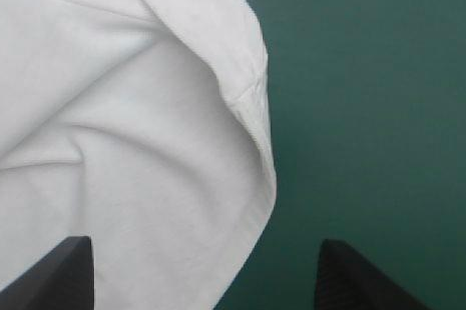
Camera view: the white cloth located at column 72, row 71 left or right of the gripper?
left
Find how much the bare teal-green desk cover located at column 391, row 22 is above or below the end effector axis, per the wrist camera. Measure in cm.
up 4.6
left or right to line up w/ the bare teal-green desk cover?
right
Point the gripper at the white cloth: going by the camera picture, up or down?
up
